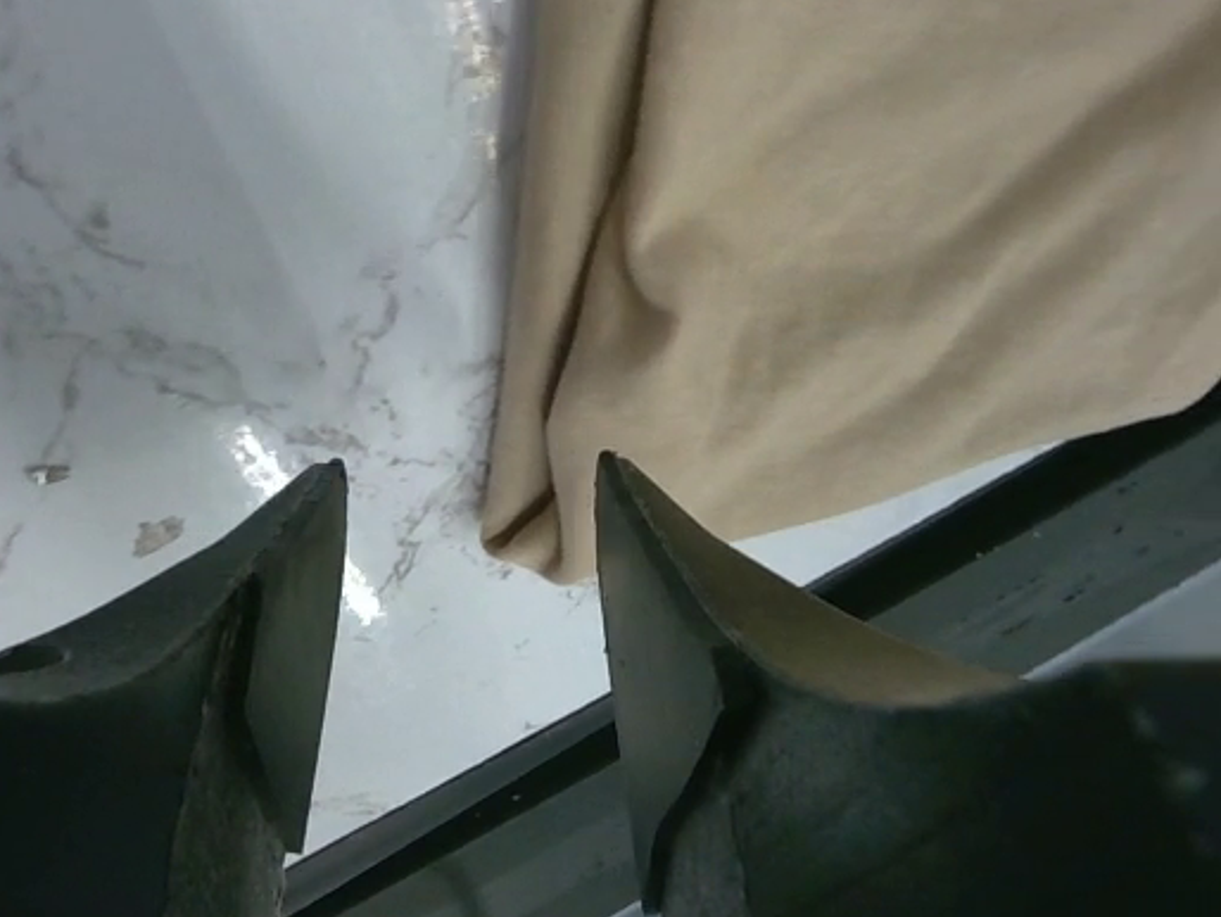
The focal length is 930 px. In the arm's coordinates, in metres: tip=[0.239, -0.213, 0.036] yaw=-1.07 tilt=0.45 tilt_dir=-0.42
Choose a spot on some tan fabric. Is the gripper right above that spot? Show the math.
Tan fabric: at (872, 205)
Where the gripper would land: (409, 375)
Gap right in the image ≈ 0.091 m
Gap up in the image ≈ 0.023 m
Image right, in the arm's axes = (cos(yaw), sin(yaw)) = (cos(-1.07), sin(-1.07)) = (0.480, -0.877)
Image up, in the arm's axes = (-sin(yaw), cos(yaw)) = (0.877, 0.480)
Move = gap right × image right + gap up × image up = 0.091 × (0.480, -0.877) + 0.023 × (0.877, 0.480) = (0.064, -0.069) m
New position = tip + move = (0.239, -0.213) + (0.064, -0.069) = (0.303, -0.282) m
Distance to move = √(0.064² + (-0.069)²) = 0.094 m
Lined up (within 0.02 m)? 0.094 ≥ 0.02, so no
